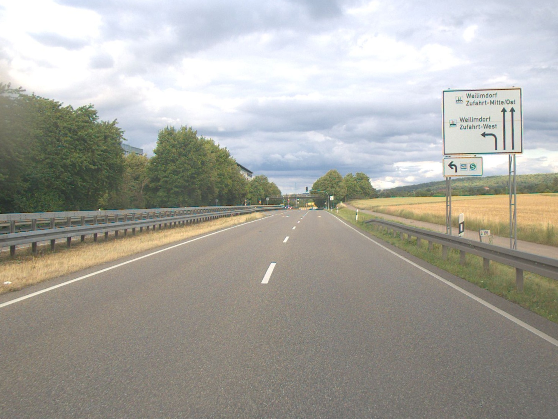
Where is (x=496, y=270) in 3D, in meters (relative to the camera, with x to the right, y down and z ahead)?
(4.67, 1.25, 12.95)

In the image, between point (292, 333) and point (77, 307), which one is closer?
point (292, 333)

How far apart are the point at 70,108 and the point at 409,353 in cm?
5182

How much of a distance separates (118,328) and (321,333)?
7.95 ft

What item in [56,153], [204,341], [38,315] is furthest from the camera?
[56,153]

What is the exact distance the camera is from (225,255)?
57.2 ft

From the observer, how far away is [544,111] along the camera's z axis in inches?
730

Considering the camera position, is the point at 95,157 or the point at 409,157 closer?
the point at 409,157

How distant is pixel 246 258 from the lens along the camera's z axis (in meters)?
16.3

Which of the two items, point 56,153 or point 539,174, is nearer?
point 539,174

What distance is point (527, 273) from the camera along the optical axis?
11.5 m

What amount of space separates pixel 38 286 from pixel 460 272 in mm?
8487

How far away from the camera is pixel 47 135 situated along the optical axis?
51.2 meters

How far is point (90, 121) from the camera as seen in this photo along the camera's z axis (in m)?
54.9

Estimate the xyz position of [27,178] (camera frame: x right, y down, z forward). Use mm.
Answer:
(-18921, -2223, 46756)

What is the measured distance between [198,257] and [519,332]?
1070 cm

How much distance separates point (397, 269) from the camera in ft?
44.8

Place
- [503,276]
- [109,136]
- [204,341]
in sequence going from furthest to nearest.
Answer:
[109,136], [503,276], [204,341]

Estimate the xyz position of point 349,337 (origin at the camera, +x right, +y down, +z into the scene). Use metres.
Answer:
(0.80, 1.39, 6.94)

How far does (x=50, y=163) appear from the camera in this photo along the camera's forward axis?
49.8 metres

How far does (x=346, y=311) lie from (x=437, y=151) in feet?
39.4

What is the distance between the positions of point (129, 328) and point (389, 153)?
13.7m

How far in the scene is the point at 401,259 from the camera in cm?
1639
